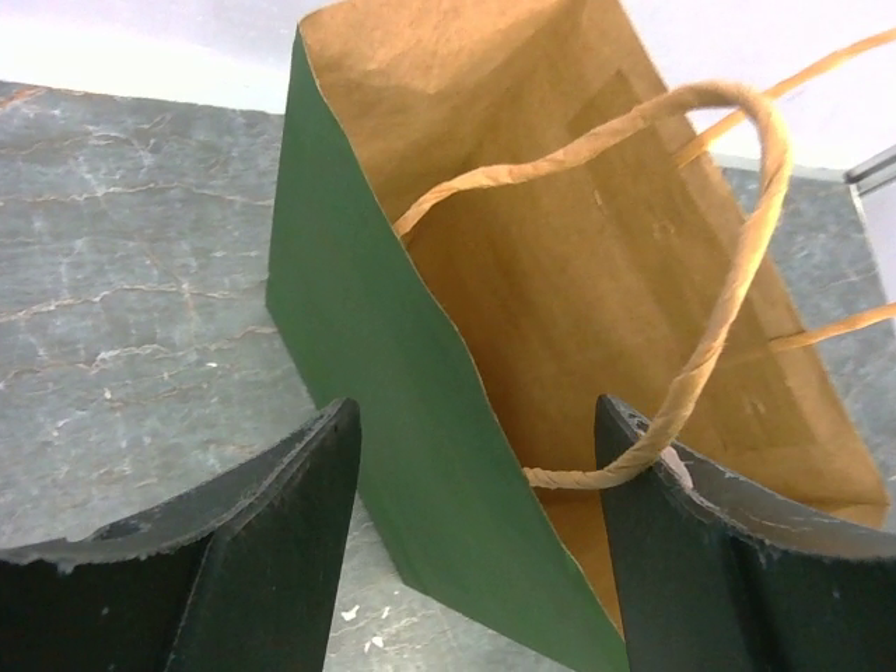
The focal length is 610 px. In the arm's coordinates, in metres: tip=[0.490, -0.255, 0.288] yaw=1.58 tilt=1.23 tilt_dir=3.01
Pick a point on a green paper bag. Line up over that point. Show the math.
Green paper bag: pixel (532, 308)
Spot straight below the gripper: (323, 492)
Error right in the image ≈ 0.079 m
Error up in the image ≈ 0.082 m
Image right, in the arm's axes = (cos(yaw), sin(yaw)) = (cos(1.58), sin(1.58)) = (-0.009, 1.000)
Image up, in the arm's axes = (-sin(yaw), cos(yaw)) = (-1.000, -0.009)
Move = error right · image right + error up · image up = 0.079 · (-0.009, 1.000) + 0.082 · (-1.000, -0.009) = (-0.083, 0.078) m
New position = tip + move = (0.490, -0.255) + (-0.083, 0.078) = (0.407, -0.177) m
Length of the move = √((-0.083)² + 0.078²) = 0.114 m
Already lined up (within 0.02 m)? 0.114 ≥ 0.02, so no
